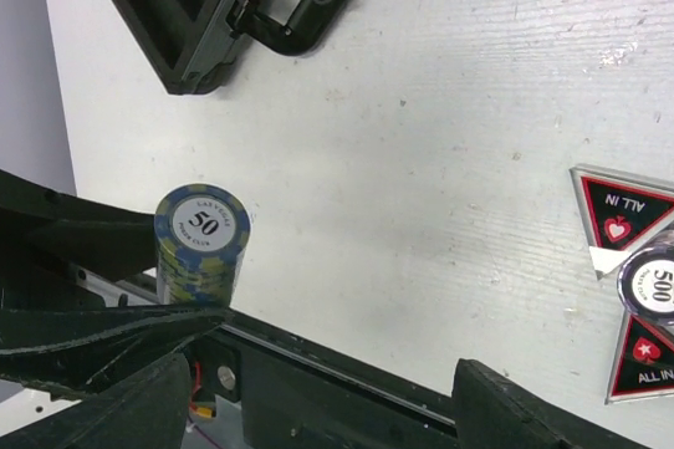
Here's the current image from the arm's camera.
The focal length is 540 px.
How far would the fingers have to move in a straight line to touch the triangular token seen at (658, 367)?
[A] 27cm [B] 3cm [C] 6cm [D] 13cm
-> A
